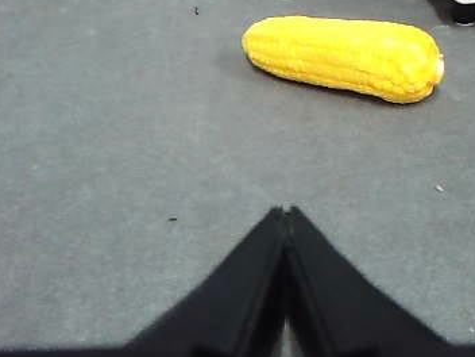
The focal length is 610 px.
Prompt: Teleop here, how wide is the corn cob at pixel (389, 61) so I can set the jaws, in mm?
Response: Around 41 millimetres across.

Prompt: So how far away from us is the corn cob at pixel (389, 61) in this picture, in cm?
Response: 34.4 centimetres or so.

